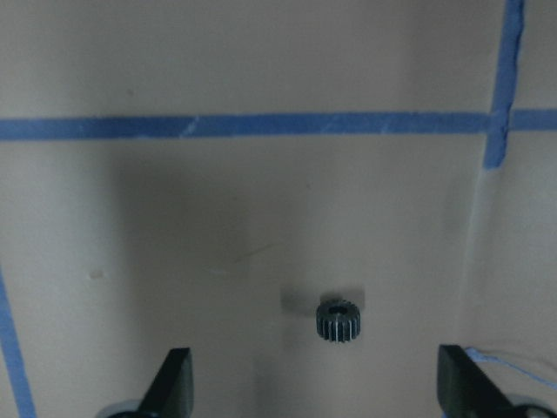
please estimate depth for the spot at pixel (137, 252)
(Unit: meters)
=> 0.200
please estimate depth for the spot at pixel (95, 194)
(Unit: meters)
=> 0.190
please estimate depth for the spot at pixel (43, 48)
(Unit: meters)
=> 0.169
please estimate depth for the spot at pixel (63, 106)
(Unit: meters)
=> 0.177
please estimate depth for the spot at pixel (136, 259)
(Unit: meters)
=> 0.201
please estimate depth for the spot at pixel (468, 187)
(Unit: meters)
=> 0.193
